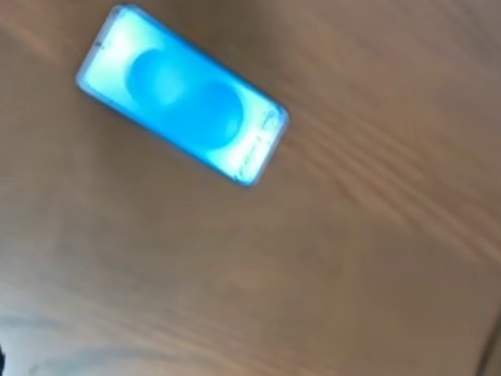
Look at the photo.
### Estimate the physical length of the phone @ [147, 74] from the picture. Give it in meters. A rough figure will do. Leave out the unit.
0.16

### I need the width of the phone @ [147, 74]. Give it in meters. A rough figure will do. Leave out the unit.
0.08

